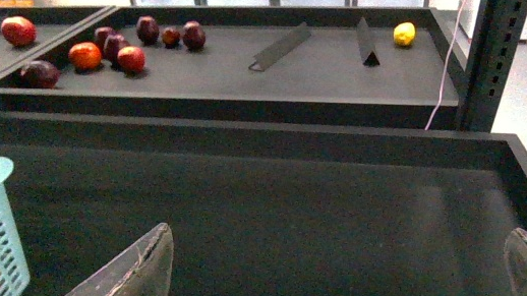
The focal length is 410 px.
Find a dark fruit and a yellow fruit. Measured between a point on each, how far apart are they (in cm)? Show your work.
Dark fruit: at (193, 33), depth: about 129.5 cm
Yellow fruit: at (405, 31), depth: about 127.8 cm
Gap in the image plane: about 67.4 cm
Depth gap = 129.5 - 127.8 = 1.7 cm
Total distance = sqrt(gap in the image plane^2 + depth gap^2) = sqrt(67.4^2 + 1.7^2) = 67.4 cm
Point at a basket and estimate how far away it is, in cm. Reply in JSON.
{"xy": [3, 264], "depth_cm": 49.1}
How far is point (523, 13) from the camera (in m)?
0.63
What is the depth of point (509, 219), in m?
0.67
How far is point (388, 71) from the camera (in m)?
1.14
